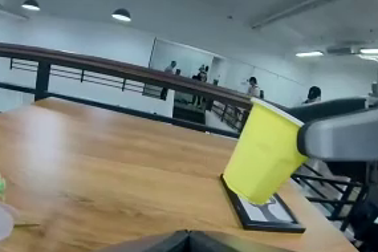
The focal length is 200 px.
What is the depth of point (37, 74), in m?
0.920
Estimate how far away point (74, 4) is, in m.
4.524
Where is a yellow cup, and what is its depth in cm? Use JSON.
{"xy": [264, 150], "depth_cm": 14.7}
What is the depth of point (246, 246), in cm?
9.0
